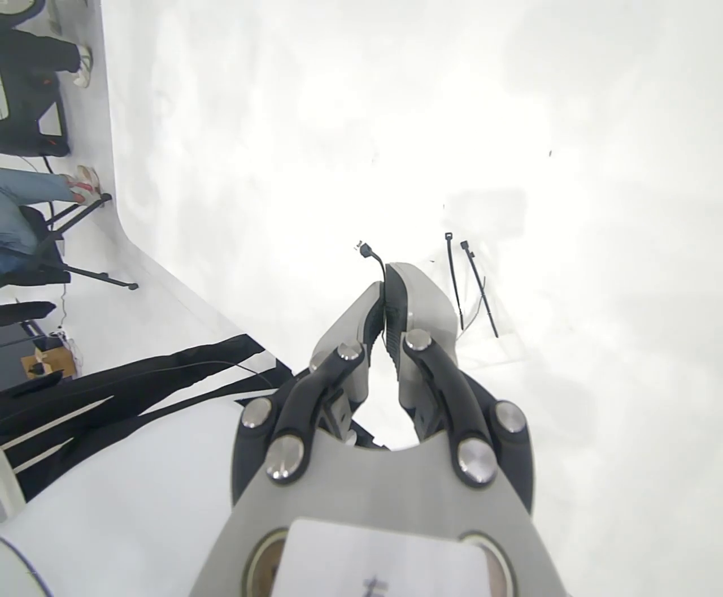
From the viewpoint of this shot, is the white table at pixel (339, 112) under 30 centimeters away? Yes
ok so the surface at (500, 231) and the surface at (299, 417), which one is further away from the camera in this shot The surface at (500, 231)
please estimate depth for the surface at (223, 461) 31.0 centimeters
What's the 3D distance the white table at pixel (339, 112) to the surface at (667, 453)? 36.9 centimeters
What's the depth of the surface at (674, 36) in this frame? 13.3 centimeters
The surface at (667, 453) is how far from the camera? 17.6 centimeters
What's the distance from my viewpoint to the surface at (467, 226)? 20.1 centimeters
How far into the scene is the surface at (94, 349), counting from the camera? 265.2 centimeters
